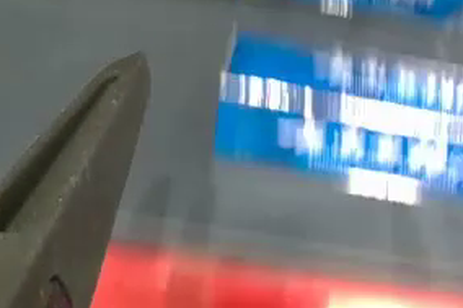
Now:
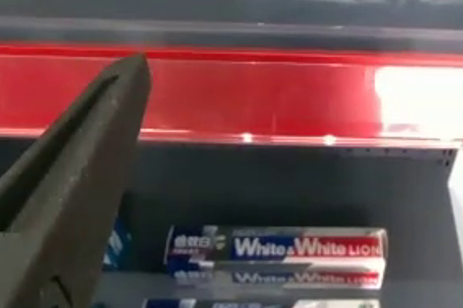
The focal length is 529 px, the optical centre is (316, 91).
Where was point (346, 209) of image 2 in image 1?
hidden
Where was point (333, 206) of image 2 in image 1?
hidden
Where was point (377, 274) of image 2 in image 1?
out of view
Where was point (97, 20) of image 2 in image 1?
hidden
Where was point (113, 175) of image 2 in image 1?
on the gripper
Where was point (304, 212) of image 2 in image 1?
hidden
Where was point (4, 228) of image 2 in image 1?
on the gripper
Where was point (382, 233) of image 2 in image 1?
out of view
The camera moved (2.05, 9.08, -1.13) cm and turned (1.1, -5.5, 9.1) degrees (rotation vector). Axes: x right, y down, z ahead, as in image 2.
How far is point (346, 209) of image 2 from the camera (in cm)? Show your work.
In image 1: hidden, so can't triangulate
Depth by eye ≈ 62.9 cm
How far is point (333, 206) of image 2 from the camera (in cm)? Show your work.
In image 1: hidden, so can't triangulate
Depth by eye ≈ 63.1 cm
